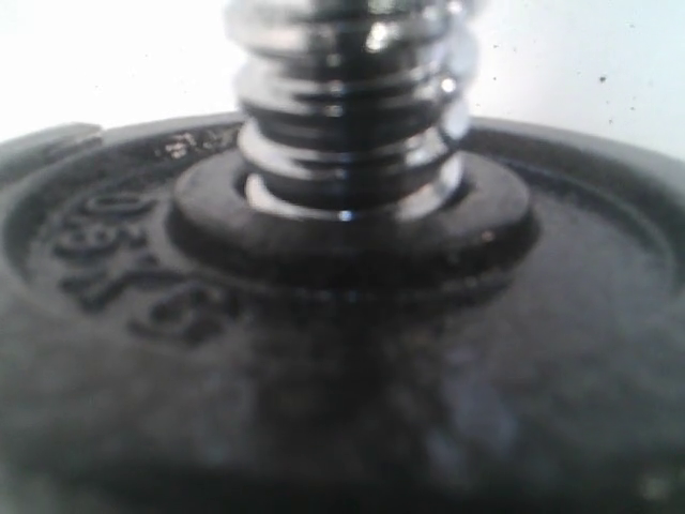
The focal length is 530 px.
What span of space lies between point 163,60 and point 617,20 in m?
0.149

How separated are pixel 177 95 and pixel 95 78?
2.8 centimetres

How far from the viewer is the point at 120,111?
185 millimetres

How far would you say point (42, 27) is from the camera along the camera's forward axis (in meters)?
0.179

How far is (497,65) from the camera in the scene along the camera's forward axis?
0.176 metres

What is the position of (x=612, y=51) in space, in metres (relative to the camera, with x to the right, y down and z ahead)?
(0.088, -0.059, 0.173)

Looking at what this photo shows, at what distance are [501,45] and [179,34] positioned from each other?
10.7 centimetres

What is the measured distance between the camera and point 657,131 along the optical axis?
0.581ft

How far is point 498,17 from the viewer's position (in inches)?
6.80

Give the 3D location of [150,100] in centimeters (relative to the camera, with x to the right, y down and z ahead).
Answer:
(-6.6, -4.6, 18.4)

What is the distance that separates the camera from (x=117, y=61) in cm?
18.0

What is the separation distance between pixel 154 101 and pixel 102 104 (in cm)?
1.9

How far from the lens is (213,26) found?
17.8 centimetres

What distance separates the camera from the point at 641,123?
0.177 meters

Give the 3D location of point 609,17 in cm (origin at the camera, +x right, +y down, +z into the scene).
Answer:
(8.6, -6.9, 17.1)

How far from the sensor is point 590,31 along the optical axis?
172 mm
